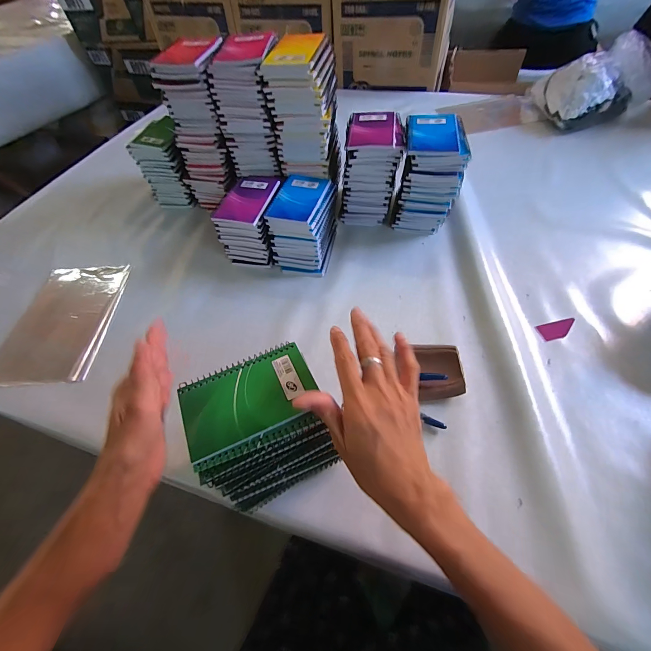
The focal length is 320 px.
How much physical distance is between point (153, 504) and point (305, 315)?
904 millimetres

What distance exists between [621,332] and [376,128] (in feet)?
1.720

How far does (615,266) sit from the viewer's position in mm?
587

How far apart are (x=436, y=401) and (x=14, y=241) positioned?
0.944 meters

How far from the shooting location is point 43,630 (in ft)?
0.720

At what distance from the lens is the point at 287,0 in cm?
100.8

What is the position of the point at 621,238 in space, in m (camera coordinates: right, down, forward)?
(0.582, -0.172, 0.627)

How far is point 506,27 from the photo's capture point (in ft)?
5.811

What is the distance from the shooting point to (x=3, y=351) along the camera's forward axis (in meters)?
0.519

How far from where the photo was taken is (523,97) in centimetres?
97.2

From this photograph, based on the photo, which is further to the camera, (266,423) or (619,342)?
(619,342)

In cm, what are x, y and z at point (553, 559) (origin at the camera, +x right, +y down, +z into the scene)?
(23.8, 24.6, 33.3)

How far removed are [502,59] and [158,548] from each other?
6.854 feet

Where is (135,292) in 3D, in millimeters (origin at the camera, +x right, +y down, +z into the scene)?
(-364, -62, 601)

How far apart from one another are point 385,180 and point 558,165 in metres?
0.497

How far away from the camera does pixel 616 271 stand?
0.578 metres

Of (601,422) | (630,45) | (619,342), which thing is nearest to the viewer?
(601,422)

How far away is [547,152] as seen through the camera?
80.3cm

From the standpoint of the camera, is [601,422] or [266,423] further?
[601,422]

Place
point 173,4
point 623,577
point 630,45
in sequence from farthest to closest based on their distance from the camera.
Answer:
point 173,4, point 630,45, point 623,577

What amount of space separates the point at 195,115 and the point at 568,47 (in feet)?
7.292

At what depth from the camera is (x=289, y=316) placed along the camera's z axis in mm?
547

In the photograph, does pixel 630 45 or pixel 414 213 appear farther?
pixel 630 45
